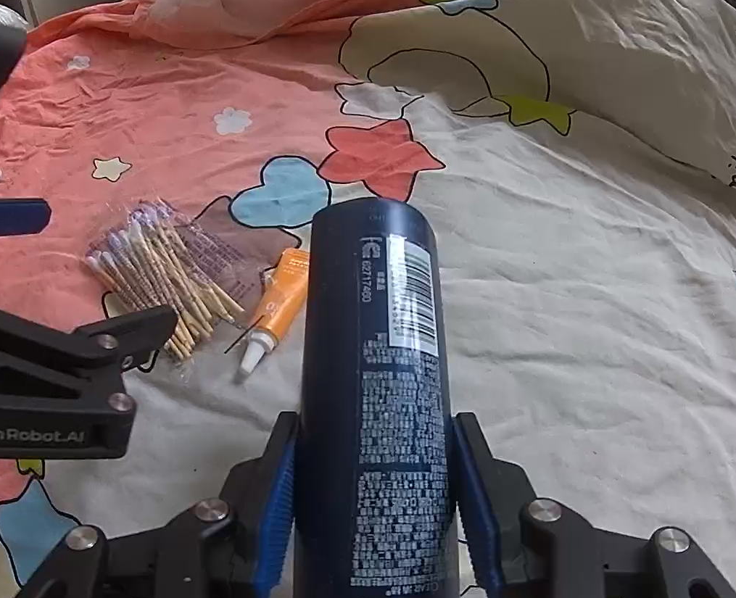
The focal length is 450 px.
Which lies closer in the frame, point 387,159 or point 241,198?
point 241,198

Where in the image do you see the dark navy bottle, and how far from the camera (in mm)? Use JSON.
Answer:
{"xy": [375, 442], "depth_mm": 95}

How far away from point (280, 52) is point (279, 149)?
0.152 m

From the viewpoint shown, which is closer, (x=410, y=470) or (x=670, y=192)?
(x=410, y=470)

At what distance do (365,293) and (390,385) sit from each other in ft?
0.082

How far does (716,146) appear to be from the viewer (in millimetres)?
256

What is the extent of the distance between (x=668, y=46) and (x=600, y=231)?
0.176m

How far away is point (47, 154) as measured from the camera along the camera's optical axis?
286 mm

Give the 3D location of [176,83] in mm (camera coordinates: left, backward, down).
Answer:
(166, -330, -188)

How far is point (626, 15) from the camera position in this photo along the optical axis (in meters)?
0.252

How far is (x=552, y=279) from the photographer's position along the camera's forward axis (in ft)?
0.735

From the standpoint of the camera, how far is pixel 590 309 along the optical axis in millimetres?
213

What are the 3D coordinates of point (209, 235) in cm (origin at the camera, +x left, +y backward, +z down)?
(8.8, -23.5, -3.5)

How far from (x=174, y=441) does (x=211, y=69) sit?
0.310 m

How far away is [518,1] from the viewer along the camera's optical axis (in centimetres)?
27.1

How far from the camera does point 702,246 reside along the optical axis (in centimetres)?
24.4

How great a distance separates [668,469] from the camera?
163 mm
